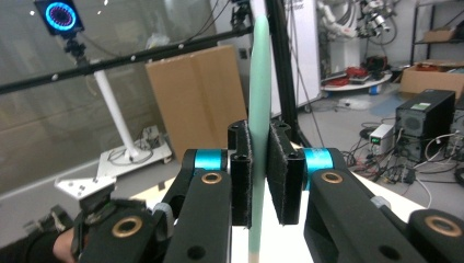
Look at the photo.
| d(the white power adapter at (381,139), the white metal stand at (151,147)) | 1922 millimetres |
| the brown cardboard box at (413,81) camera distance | 2238 millimetres |
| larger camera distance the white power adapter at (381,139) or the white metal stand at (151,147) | the white metal stand |
